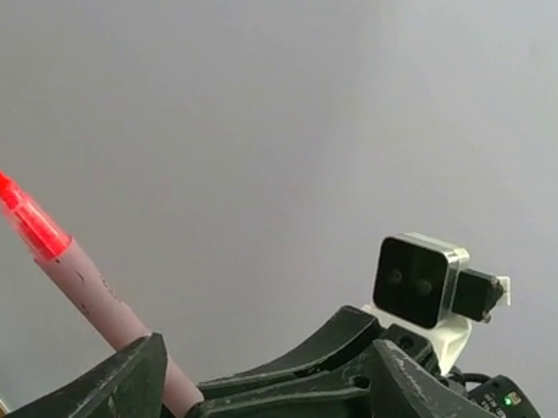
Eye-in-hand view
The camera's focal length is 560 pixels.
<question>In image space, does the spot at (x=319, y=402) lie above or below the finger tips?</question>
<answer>below</answer>
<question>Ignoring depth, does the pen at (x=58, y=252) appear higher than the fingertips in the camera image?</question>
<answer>yes</answer>
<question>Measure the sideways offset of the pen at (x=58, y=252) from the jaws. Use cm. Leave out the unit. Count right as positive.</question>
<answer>-4.9</answer>
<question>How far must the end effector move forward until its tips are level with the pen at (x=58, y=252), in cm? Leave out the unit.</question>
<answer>1.2</answer>
